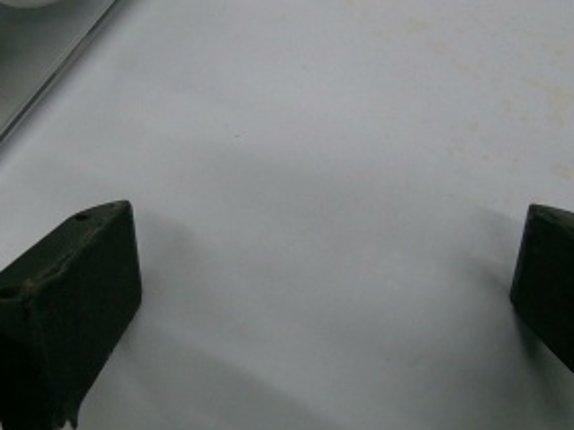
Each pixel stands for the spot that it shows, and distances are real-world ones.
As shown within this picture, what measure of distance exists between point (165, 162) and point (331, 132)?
0.057 metres

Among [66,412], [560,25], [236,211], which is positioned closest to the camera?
[66,412]

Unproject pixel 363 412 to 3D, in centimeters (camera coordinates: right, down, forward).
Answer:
(2.1, 5.5, 12.4)

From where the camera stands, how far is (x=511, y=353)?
0.129 metres

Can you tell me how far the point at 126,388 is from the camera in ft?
0.415

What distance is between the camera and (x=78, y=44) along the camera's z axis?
0.165 m

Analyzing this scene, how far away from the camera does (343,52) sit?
6.49 inches

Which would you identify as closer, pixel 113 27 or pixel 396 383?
pixel 396 383

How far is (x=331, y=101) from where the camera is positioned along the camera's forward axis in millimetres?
157

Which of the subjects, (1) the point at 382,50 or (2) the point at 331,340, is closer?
(2) the point at 331,340

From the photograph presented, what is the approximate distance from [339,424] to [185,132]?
104 mm

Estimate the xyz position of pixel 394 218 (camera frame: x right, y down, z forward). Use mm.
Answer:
(35, 1, 143)

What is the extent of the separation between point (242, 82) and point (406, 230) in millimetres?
78

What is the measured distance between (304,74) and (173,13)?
58mm

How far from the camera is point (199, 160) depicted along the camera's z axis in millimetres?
150

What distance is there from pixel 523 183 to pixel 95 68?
156mm

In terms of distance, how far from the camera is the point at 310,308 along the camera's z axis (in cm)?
13.4

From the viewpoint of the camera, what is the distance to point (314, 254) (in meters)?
0.139

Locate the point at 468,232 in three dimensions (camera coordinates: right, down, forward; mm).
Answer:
(58, 5, 141)

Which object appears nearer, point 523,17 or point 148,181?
point 148,181

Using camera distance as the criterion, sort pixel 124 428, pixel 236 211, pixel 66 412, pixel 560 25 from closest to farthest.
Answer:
pixel 66 412 < pixel 124 428 < pixel 236 211 < pixel 560 25

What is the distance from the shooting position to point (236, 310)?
133 millimetres
